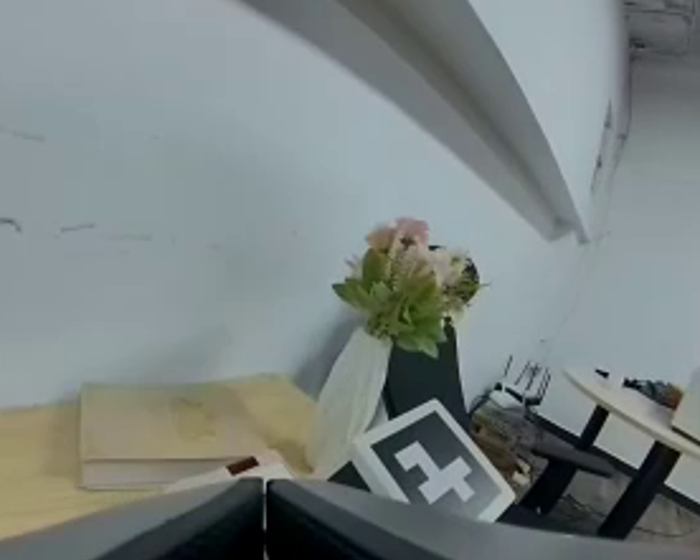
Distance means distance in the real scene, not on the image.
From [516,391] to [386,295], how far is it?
2.34 m

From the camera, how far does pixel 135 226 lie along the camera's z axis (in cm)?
44.4

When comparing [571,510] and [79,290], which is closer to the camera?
[79,290]

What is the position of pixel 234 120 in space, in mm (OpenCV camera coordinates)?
(-158, -232, 509)

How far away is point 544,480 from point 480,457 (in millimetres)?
1190

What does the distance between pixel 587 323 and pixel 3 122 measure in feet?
12.17

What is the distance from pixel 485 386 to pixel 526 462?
51.7cm

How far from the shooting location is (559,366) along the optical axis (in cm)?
319.5

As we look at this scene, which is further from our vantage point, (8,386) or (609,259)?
(609,259)

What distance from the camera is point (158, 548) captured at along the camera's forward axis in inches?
2.36

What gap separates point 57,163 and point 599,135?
107.01 inches

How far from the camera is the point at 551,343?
3254mm

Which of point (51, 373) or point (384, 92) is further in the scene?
point (384, 92)

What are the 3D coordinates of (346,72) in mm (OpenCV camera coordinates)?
(3, -373, 649)

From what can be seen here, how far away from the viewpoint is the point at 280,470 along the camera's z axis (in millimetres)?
392

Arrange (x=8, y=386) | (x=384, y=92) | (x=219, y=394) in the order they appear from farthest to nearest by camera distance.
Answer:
(x=384, y=92) > (x=219, y=394) > (x=8, y=386)

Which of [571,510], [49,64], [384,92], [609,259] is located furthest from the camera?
[609,259]

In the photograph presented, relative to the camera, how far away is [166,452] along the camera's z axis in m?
0.37

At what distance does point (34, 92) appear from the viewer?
0.30 meters

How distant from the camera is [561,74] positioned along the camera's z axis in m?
1.17

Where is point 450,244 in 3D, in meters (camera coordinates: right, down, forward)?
(0.315, -0.112, 1.215)

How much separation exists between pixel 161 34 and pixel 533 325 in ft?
9.83

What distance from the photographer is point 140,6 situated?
35.5cm
